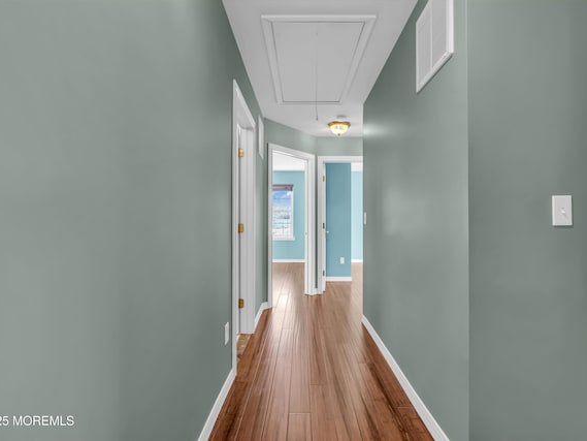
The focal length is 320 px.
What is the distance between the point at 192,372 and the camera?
152 centimetres

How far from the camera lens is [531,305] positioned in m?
1.39

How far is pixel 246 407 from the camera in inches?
79.5

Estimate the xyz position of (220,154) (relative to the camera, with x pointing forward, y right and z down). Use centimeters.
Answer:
(205, -46, -42)

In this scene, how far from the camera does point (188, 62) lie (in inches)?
57.2

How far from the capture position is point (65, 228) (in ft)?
2.29

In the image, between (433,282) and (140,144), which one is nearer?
(140,144)

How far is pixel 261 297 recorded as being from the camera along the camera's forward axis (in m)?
4.05

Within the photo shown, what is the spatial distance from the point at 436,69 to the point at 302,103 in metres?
2.26

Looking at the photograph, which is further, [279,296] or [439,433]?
[279,296]

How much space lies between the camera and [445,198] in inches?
64.0

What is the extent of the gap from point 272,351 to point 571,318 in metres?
2.17

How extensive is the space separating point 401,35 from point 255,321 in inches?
117

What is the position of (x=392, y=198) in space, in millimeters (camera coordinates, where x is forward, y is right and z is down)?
(2607, 814, -177)

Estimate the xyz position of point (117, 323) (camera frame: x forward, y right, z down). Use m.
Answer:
(0.89, -0.48, 0.28)

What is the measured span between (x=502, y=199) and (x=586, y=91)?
63 cm

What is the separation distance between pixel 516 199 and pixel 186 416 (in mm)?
1745

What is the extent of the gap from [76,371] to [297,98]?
3.41 meters

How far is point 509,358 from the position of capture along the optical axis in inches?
54.6

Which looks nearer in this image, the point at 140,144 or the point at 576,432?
the point at 140,144

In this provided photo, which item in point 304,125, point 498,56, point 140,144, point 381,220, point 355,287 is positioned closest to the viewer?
point 140,144

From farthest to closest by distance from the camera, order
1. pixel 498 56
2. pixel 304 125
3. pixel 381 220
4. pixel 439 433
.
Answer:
1. pixel 304 125
2. pixel 381 220
3. pixel 439 433
4. pixel 498 56

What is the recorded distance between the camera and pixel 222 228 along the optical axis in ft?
6.94
